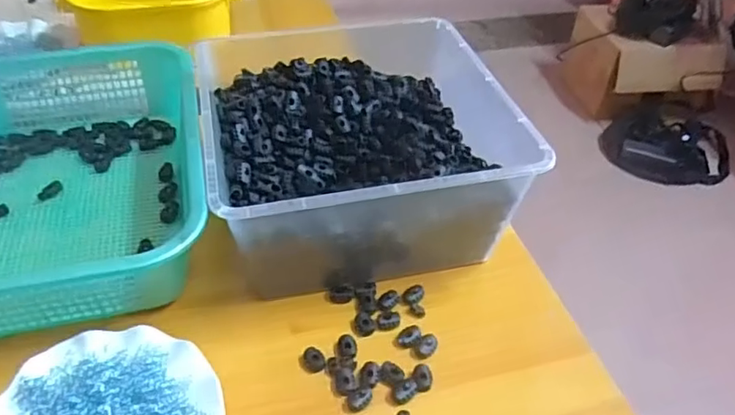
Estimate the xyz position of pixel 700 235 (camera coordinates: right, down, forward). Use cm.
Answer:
(88.2, 7.5, 156.4)

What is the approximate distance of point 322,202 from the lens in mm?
466

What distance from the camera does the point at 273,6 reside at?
1.026 metres

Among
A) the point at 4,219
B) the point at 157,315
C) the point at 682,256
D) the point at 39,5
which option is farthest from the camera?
the point at 682,256

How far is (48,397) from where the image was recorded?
45.5 cm

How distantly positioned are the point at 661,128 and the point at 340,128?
1206 millimetres

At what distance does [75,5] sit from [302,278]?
0.525 meters

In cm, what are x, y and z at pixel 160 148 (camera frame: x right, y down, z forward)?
(-25.5, -7.3, 71.5)

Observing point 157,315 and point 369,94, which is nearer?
point 157,315

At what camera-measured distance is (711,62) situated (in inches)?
60.15

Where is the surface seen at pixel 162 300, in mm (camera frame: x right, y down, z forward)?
(-189, 86, 536)

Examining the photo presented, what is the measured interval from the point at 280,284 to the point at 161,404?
0.158m

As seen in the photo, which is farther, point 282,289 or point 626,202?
point 626,202

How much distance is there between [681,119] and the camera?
1527 mm

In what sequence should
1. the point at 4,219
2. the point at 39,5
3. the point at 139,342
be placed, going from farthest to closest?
the point at 39,5, the point at 4,219, the point at 139,342

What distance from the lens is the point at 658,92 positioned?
1.567 meters

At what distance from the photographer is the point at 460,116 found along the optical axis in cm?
66.9

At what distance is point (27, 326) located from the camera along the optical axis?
1.679ft

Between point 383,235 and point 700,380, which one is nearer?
point 383,235

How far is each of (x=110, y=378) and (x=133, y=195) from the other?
0.248 metres

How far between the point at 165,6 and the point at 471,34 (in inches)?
51.87

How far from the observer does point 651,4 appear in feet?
4.989

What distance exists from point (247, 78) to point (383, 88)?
156 millimetres
